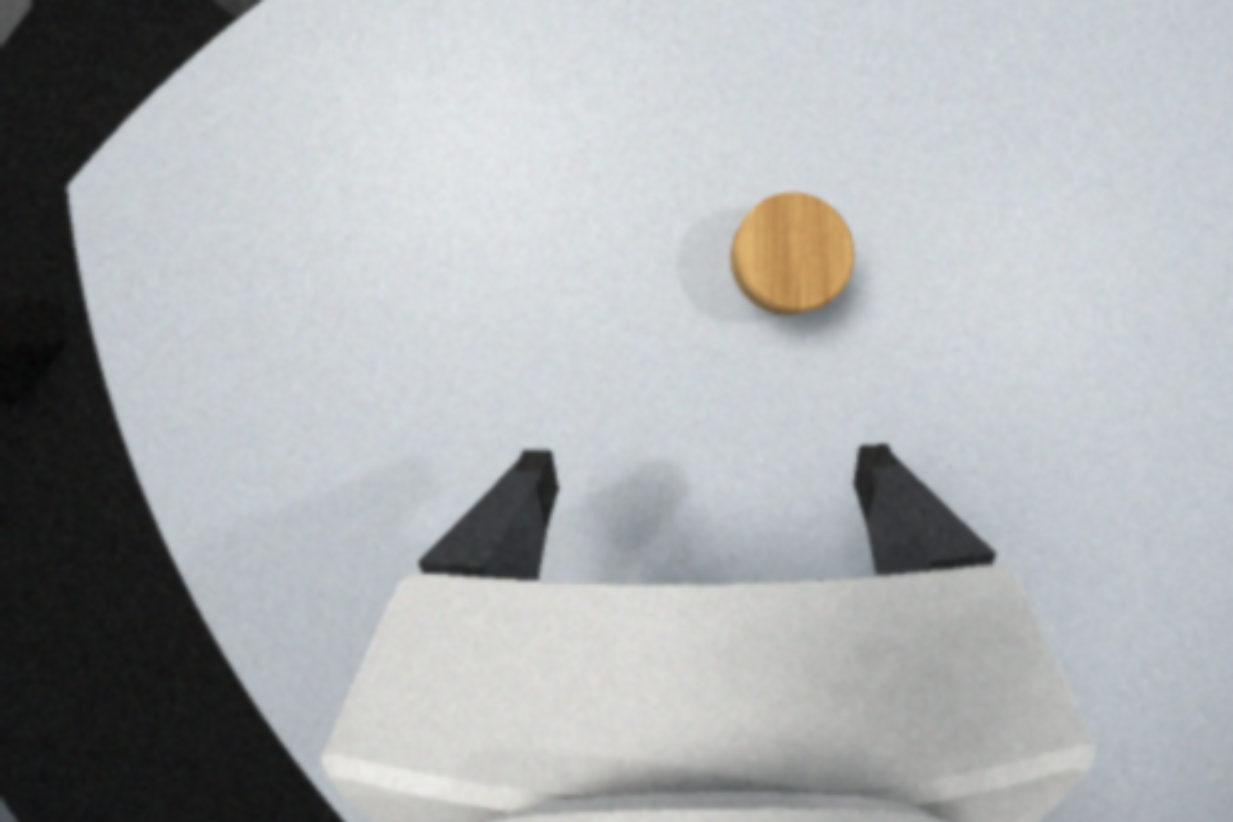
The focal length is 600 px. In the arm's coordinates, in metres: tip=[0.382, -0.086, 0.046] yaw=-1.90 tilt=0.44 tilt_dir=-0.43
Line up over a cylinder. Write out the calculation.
Cylinder: pixel (793, 253)
Going straight down, the gripper lands at: (697, 436)
Offset right in the image ≈ 0.029 m
Offset up in the image ≈ 0.057 m
Image right, in the arm's axes = (cos(yaw), sin(yaw)) = (cos(-1.90), sin(-1.90)) = (-0.323, -0.946)
Image up, in the arm's axes = (-sin(yaw), cos(yaw)) = (0.946, -0.323)
Move = offset right · image right + offset up · image up = 0.029 · (-0.323, -0.946) + 0.057 · (0.946, -0.323) = (0.045, -0.046) m
Target = tip + move = (0.382, -0.086) + (0.045, -0.046) = (0.427, -0.132) m
Length of the move = √(0.045² + (-0.046)²) = 0.064 m
Lined up to begin with (within 0.02 m)? 0.064 ≥ 0.02, so no
